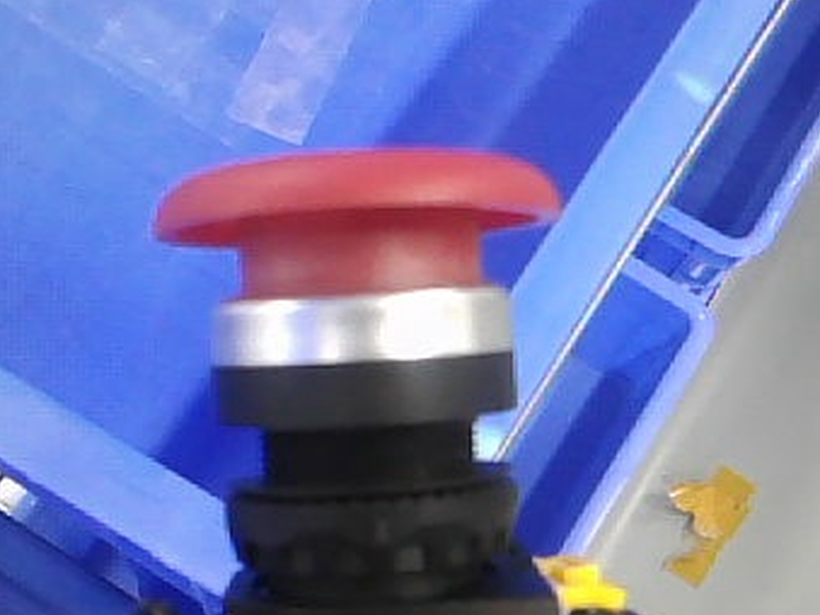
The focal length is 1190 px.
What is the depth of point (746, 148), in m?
1.094
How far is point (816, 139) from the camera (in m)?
0.904
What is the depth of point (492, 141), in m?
0.444
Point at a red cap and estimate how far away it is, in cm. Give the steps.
Position in the image: (393, 219)
Edge pixels: (155, 231), (554, 214)
Span in the image = √((554 - 155)² + (231 - 214)²) = 399 px
Real span ≈ 3.9 cm
Depth = focal length × real span / span in the image = 1190 × 3.9 / 399 = 11.6 cm
